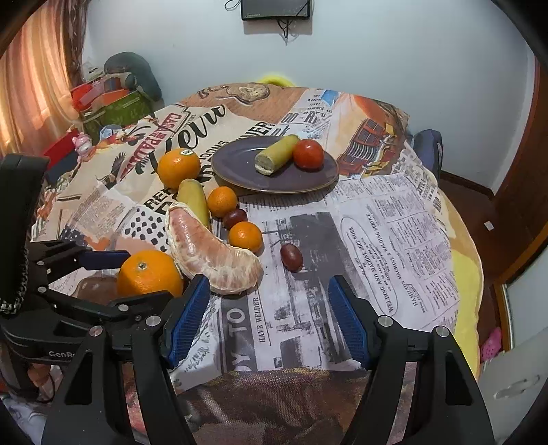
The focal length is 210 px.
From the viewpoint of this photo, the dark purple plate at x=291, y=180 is 29.4 centimetres away.
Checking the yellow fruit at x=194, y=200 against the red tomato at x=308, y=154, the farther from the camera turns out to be the red tomato.
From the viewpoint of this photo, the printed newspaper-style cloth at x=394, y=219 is 24.5 centimetres away.
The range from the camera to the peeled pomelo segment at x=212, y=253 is 17.6 centimetres.
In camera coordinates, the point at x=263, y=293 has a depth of 18.8 centimetres.
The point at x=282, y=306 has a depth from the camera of 17.9 centimetres.
